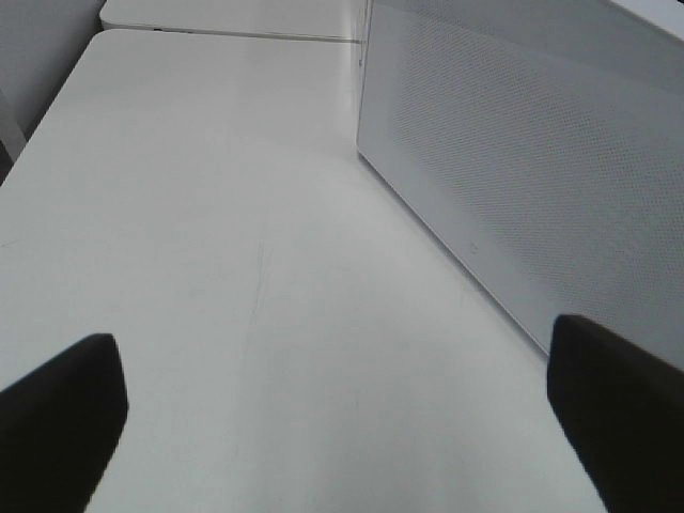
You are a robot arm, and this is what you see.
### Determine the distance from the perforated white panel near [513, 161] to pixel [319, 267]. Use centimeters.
Somewhere around 17.9 cm.

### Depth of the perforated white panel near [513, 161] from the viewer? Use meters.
Looks like 0.353 m.

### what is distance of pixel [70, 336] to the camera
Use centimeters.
The camera is 39.5 cm from pixel [70, 336].

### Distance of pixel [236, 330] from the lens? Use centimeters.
Approximately 40.2 cm.

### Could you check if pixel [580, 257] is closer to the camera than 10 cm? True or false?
False.

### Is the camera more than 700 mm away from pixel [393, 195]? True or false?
False.

